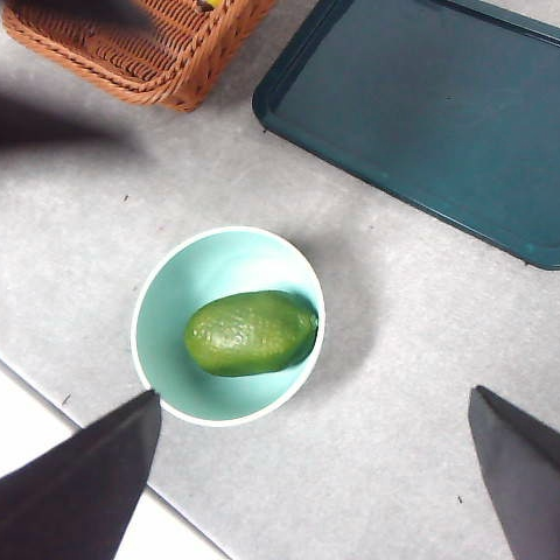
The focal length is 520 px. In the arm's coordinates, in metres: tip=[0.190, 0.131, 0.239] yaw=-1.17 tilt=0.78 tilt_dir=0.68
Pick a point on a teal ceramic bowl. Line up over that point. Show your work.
Teal ceramic bowl: pixel (224, 261)
Going straight down, the gripper lands at: (404, 453)
Offset right in the picture ≈ -0.111 m
Offset up in the picture ≈ 0.121 m
Picture right, in the arm's axes = (cos(yaw), sin(yaw)) = (cos(-1.17), sin(-1.17)) = (0.390, -0.921)
Picture up, in the arm's axes = (-sin(yaw), cos(yaw)) = (0.921, 0.390)
Move = offset right × picture right + offset up × picture up = -0.111 × (0.390, -0.921) + 0.121 × (0.921, 0.390) = (0.068, 0.149) m
New position = tip + move = (0.190, 0.131) + (0.068, 0.149) = (0.258, 0.280) m
Length of the move = √(0.068² + 0.149²) = 0.164 m
Lined up before moving (within 0.02 m)? 0.164 ≥ 0.02, so no
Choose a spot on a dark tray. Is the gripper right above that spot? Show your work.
Dark tray: pixel (511, 125)
Going straight down, the gripper lands at: (404, 453)
Offset right in the picture ≈ 0.085 m
Offset up in the picture ≈ 0.215 m
Picture right, in the arm's axes = (cos(yaw), sin(yaw)) = (cos(-1.17), sin(-1.17)) = (0.390, -0.921)
Picture up, in the arm's axes = (-sin(yaw), cos(yaw)) = (0.921, 0.390)
Move = offset right × picture right + offset up × picture up = 0.085 × (0.390, -0.921) + 0.215 × (0.921, 0.390) = (0.231, 0.006) m
New position = tip + move = (0.190, 0.131) + (0.231, 0.006) = (0.421, 0.137) m
Length of the move = √(0.231² + 0.006²) = 0.231 m
Lined up (within 0.02 m)? 0.231 ≥ 0.02, so no
